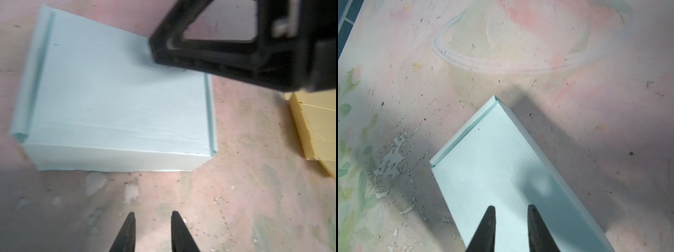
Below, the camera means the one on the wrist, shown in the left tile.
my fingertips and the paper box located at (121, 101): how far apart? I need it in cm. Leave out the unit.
8.2
